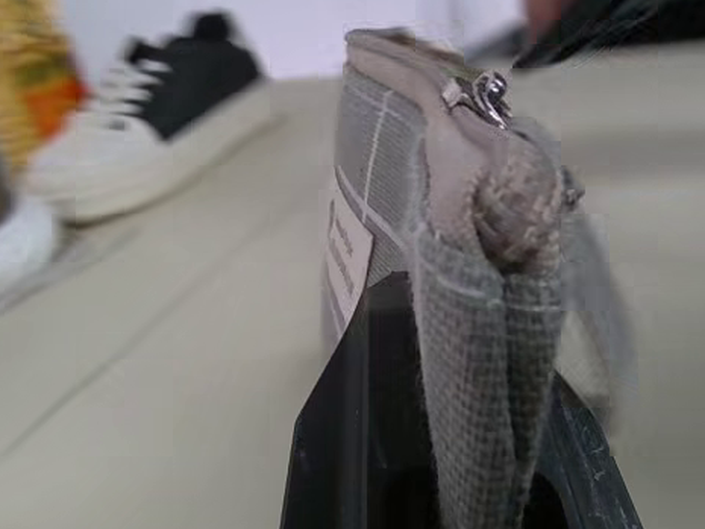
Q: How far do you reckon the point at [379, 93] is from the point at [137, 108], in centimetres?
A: 39.5 centimetres
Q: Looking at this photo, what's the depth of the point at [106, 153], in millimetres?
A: 441 millimetres
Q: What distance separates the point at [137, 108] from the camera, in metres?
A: 0.466 metres
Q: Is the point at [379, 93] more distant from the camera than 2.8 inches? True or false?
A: true
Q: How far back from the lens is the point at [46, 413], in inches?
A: 10.7 inches
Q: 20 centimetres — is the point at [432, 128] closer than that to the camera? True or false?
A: true
